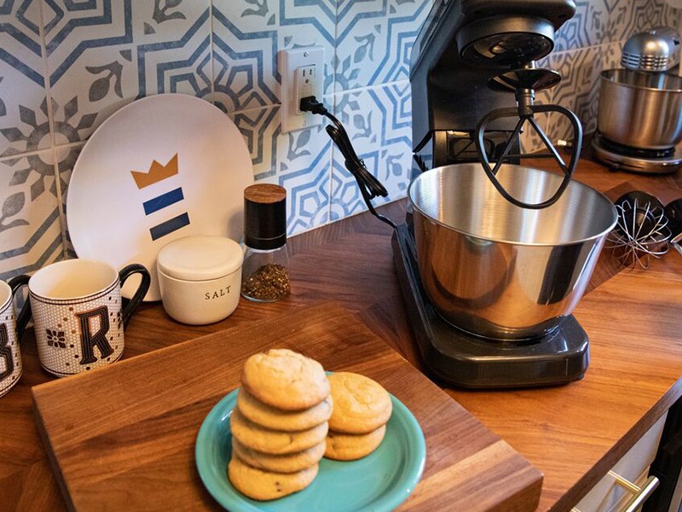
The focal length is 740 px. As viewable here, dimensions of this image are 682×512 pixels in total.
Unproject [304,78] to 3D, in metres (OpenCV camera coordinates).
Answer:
(-0.05, -0.26, 1.09)

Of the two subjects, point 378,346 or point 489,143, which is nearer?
point 378,346

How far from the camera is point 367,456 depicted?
26.8 inches

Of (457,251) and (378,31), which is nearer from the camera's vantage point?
(457,251)

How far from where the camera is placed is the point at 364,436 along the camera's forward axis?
2.22ft

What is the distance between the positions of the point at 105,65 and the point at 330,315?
40 centimetres

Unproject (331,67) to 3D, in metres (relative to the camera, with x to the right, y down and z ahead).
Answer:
(-0.01, -0.29, 1.13)

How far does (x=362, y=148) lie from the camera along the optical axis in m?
1.24

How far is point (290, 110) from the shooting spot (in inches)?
43.3

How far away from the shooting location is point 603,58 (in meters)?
1.67

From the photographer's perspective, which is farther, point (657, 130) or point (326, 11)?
point (657, 130)

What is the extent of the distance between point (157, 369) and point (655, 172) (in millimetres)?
1143

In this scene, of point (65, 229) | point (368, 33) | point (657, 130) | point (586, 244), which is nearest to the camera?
point (586, 244)

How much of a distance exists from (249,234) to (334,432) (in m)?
0.37

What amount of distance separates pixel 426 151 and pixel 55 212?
1.68 feet

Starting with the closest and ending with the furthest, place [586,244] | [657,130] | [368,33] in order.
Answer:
[586,244], [368,33], [657,130]

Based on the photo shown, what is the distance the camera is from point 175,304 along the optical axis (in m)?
0.93

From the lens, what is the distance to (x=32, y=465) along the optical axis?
0.72 meters

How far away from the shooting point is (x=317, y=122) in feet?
3.77

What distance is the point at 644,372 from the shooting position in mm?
916

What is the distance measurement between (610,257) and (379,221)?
0.38 metres

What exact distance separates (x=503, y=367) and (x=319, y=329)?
0.71 feet

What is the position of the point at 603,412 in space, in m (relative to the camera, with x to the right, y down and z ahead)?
(0.30, 0.18, 0.84)
